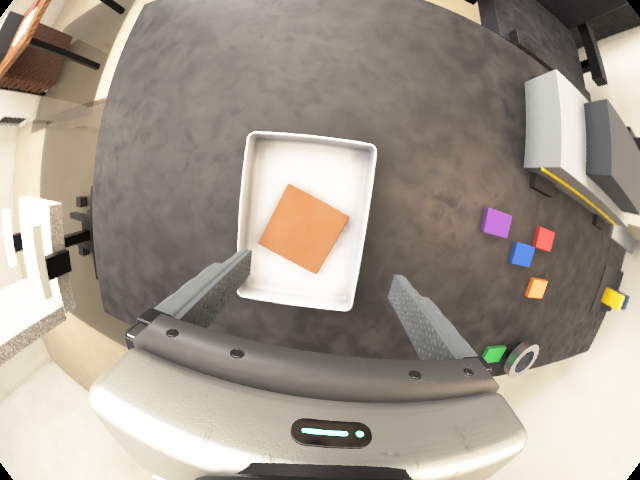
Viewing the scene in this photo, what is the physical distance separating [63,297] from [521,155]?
5.411 ft

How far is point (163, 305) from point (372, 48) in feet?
1.266

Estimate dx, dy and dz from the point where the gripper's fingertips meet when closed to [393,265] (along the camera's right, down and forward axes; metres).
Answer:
(0.105, 0.006, 0.123)

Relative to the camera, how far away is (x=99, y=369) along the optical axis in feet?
4.695

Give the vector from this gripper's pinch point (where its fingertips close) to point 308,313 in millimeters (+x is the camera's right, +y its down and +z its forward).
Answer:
(-19, 81, 142)

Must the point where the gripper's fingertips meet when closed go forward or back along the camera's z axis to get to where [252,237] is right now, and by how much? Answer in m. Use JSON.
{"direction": "forward", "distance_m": 0.115}

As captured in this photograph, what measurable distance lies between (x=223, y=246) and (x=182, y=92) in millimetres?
259

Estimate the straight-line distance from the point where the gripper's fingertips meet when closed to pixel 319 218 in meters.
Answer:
0.115

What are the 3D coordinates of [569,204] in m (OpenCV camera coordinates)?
(0.540, -0.077, 0.296)

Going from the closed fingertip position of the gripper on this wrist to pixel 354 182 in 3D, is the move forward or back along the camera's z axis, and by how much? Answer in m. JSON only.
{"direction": "forward", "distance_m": 0.096}

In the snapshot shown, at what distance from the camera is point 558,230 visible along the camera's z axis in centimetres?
31.0

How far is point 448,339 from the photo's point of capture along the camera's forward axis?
105mm

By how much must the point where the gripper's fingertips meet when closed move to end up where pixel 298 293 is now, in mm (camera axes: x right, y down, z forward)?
(-33, 47, 130)

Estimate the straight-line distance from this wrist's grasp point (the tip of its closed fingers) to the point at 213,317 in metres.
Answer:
0.104

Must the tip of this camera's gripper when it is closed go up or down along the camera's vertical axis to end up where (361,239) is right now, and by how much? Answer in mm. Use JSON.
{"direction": "up", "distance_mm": 32}

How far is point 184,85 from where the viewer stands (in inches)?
10.72

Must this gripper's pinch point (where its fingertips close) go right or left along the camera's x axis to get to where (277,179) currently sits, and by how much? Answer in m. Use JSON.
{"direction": "left", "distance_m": 0.058}

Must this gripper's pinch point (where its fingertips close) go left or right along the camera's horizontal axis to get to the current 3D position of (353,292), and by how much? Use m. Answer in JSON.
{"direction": "right", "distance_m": 0.042}

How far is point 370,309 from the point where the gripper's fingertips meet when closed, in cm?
17.6

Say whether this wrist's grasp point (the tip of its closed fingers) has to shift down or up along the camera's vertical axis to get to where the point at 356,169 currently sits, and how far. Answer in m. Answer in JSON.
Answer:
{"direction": "up", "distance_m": 0.125}
